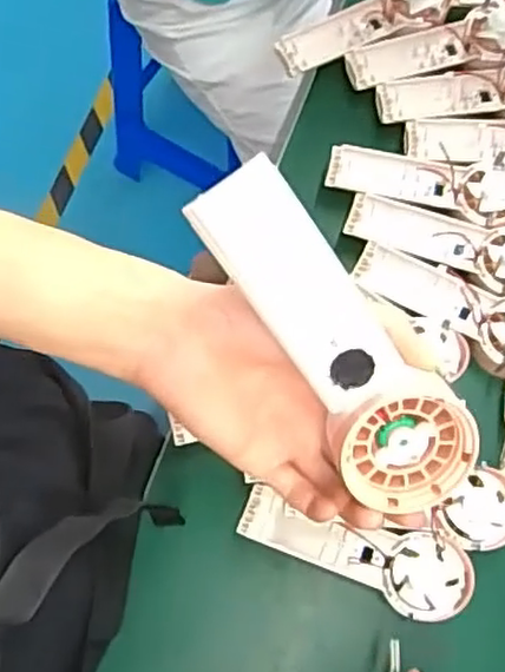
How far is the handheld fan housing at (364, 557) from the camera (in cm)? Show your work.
Edges: (251, 489), (471, 600)
Physical span ≈ 18.5 cm
Span in pixels = √((471 - 251)² + (600 - 489)²) = 246 px
Focal length ≈ 770 px
Distance from the camera = focal length · physical span / span in pixels = 770 · 18.5 / 246 = 57.9 cm
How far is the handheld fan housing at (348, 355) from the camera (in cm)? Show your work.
Edges: (220, 180), (442, 499)
Physical span ≈ 16.9 cm
Span in pixels = √((442 - 220)² + (499 - 180)²) = 389 px
Distance from the camera = focal length · physical span / span in pixels = 770 · 16.9 / 389 = 33.5 cm
